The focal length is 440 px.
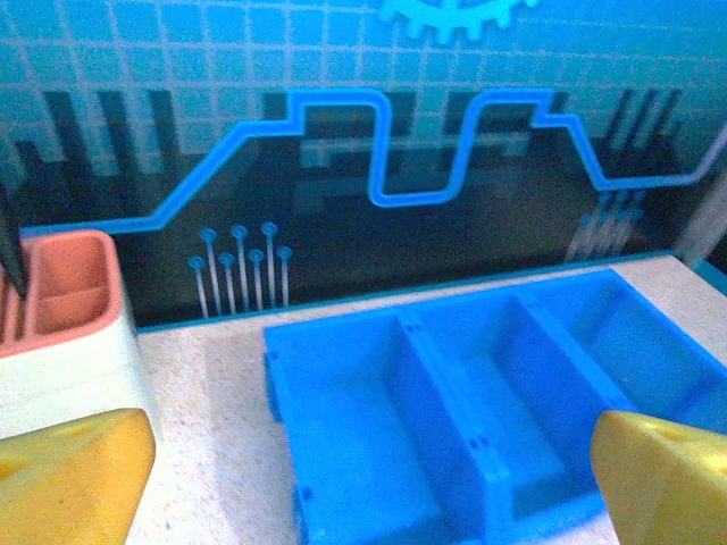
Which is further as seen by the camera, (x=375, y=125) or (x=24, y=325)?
(x=375, y=125)

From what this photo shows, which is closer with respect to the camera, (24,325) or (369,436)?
(24,325)

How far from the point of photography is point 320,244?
59.6cm

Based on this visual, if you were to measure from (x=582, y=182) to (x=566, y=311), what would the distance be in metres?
0.216

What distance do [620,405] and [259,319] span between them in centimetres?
43.3

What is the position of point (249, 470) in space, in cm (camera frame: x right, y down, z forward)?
(-11.5, 20.0, 44.3)

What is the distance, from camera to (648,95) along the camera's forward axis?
607 mm

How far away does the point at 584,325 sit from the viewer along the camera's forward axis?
61.1cm

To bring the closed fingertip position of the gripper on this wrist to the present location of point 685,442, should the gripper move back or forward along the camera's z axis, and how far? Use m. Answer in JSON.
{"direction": "back", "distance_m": 0.020}

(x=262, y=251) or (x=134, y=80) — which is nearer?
(x=134, y=80)

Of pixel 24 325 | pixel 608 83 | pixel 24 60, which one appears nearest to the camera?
pixel 24 325

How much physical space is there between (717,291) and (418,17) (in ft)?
2.463

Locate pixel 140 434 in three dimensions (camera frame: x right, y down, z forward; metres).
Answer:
(-0.046, 0.033, 0.090)

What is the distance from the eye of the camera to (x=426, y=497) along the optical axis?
1.428 ft

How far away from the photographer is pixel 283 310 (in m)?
0.639

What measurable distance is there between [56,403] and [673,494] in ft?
1.273

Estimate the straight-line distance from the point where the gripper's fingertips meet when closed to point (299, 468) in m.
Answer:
0.275

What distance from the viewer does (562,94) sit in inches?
22.20

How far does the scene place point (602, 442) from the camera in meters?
0.088

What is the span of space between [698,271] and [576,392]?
0.601 m

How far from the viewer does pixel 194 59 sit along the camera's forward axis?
41.4 cm

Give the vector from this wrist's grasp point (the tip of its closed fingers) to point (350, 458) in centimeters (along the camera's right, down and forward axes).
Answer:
(-1.5, 16.1, 36.8)

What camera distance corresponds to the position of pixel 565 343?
18.35 inches

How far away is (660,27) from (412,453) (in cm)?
59.4

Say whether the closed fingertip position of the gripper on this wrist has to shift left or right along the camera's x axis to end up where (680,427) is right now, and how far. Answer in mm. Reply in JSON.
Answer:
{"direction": "right", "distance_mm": 57}

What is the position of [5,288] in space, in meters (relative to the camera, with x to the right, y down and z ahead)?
(-0.272, 0.013, 0.332)

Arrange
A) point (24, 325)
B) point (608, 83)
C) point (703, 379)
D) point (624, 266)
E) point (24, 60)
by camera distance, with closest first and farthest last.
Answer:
point (24, 325), point (24, 60), point (703, 379), point (608, 83), point (624, 266)
